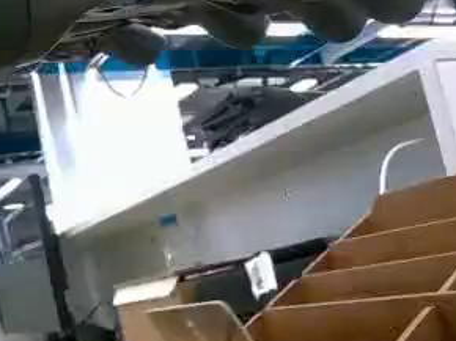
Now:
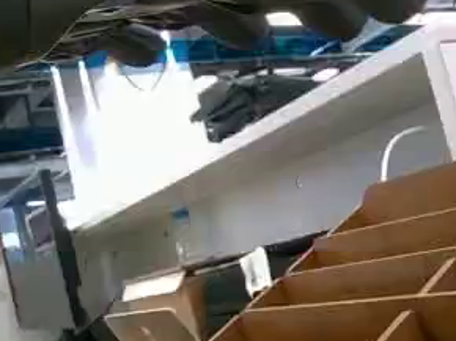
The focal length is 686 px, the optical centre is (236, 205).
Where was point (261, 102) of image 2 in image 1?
[256, 113]
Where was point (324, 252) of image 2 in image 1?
[338, 255]
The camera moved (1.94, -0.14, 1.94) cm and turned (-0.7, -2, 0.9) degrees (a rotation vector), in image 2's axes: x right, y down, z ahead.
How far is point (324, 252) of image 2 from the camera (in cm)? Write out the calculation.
In image 1: (338, 255)
Lens distortion: small
Corrected for the turn = (338, 255) rotated by (0.7, 2, -0.9) degrees = (363, 245)
Parallax in x = 363 - 324 = 39 px
Pixels from centre = 363 - 236 = 127 px
Depth = (focal length × move right - pixels from centre × move ahead) / parallax = (686 × 1.94 - 127 × 1.94) / 39 = (1330.84 - 246.38) / 39 = 1084.46 / 39 = 27.8 cm
